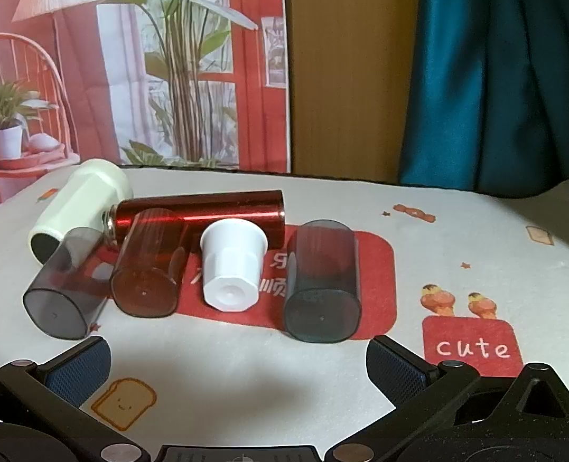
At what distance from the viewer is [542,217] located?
0.50m

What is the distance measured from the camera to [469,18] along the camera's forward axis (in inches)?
16.71

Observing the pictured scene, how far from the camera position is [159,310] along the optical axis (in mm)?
333

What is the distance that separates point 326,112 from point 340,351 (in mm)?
515

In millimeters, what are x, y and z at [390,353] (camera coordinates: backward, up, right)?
(-113, -37, 33)

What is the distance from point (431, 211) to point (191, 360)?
14.68 inches

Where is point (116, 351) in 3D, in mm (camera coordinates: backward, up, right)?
(-301, -102, -141)

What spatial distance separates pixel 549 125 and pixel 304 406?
0.50 m

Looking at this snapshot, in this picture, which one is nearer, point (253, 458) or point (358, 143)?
point (253, 458)

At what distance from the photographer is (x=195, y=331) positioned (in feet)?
1.07

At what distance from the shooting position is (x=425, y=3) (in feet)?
1.46

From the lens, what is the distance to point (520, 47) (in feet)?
1.30

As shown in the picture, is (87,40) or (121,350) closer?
(121,350)

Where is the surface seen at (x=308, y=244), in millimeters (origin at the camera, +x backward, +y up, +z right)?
(-345, -11, 21)

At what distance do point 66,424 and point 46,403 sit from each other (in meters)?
0.01

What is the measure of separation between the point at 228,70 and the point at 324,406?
2.212ft

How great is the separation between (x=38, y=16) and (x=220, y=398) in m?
0.86

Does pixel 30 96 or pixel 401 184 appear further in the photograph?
pixel 30 96

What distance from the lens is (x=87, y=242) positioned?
346 millimetres

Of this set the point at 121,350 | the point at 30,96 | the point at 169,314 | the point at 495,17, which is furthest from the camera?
the point at 30,96

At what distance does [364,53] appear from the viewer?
0.60m

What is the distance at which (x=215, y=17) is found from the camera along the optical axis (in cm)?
68.8

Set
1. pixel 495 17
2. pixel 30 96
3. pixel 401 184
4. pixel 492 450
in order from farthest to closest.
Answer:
pixel 30 96, pixel 401 184, pixel 495 17, pixel 492 450
